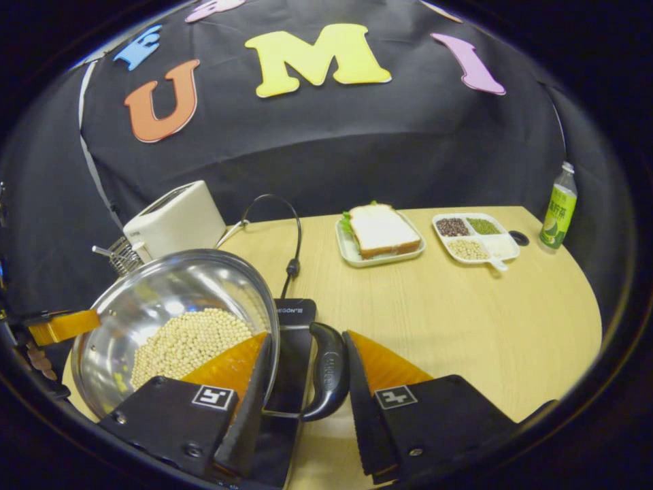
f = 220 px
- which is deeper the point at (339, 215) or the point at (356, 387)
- The point at (339, 215).
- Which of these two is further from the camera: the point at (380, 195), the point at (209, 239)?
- The point at (380, 195).
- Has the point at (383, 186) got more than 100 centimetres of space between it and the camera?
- No.
